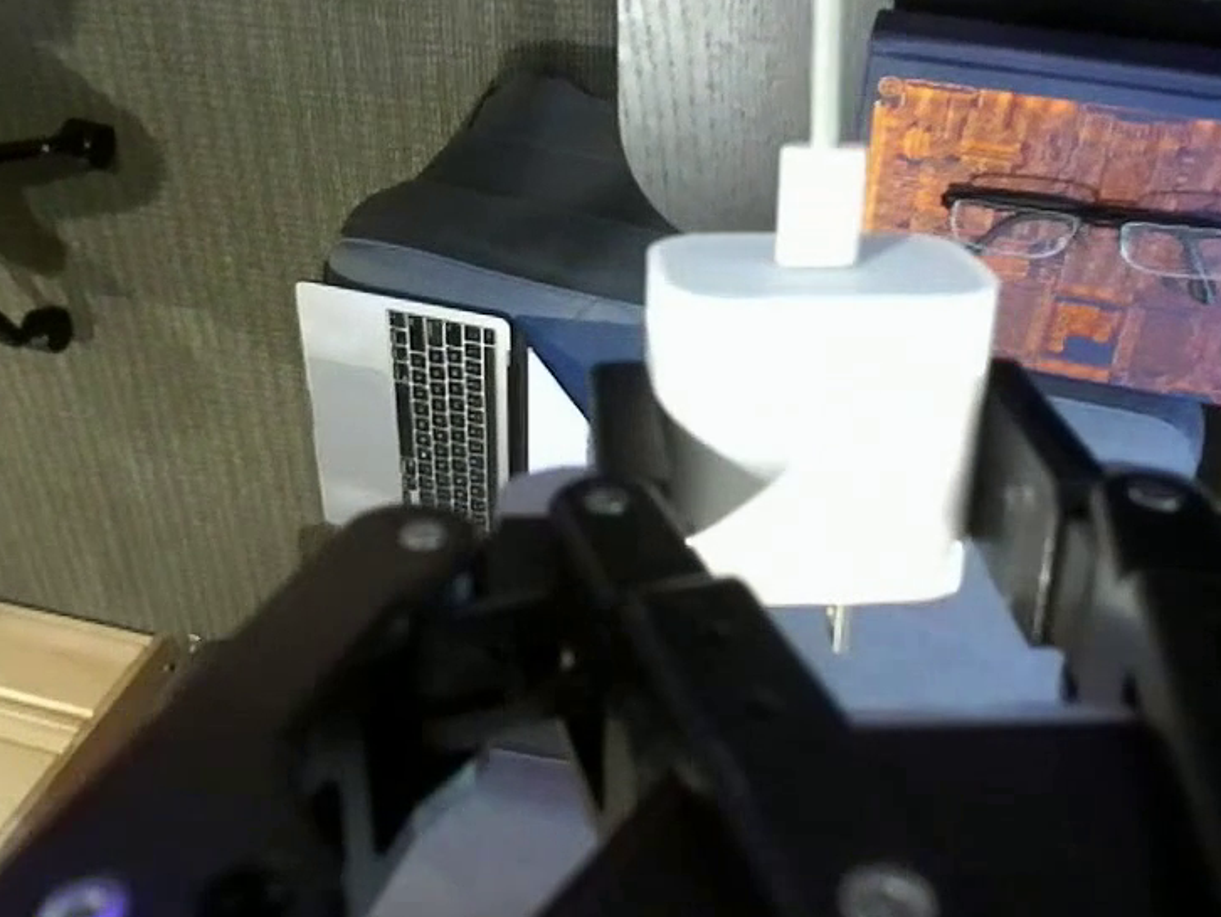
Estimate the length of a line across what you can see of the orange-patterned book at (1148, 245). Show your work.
True size ≈ 15.8 cm
Endpoints: (1130, 385), (1175, 48)
Apparent size = √((1175 - 1130)² + (385 - 48)²) = 340 px
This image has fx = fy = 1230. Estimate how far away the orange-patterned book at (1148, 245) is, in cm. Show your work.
Distance = focal length × true size / apparent size = 1230 × 15.8 / 340 = 57.2 cm
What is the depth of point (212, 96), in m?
1.606
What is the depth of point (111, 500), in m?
2.092
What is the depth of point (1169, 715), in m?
0.092
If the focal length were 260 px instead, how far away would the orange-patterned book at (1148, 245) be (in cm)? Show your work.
Distance = focal length × true size / apparent size = 260 × 15.8 / 340 = 12.1 cm
